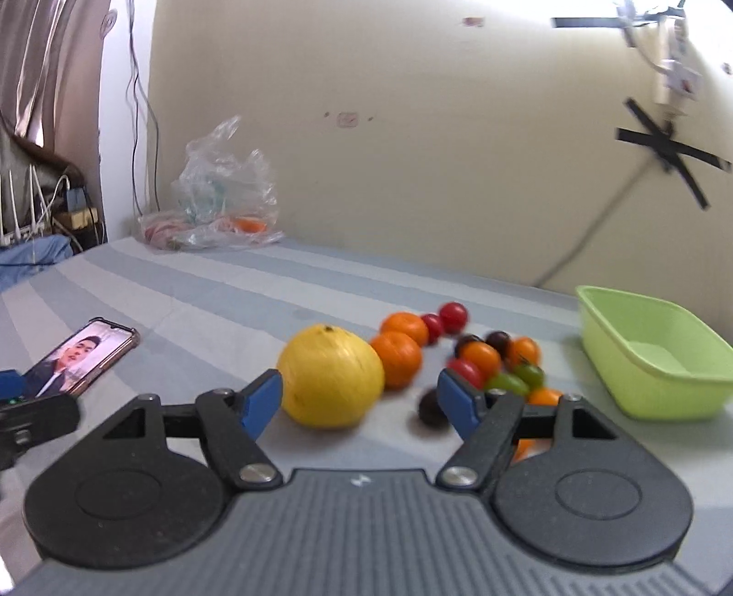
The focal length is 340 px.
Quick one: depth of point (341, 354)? Point (341, 354) sits about 18.8 centimetres away.
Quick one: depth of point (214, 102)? Point (214, 102) sits about 58.5 centimetres away.
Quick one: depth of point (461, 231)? Point (461, 231) sits about 49.8 centimetres away.
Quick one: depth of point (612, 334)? Point (612, 334) sits about 20.6 centimetres away.
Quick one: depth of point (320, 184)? Point (320, 184) sits about 56.3 centimetres away.
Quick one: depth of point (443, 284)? Point (443, 284) sits about 44.7 centimetres away.
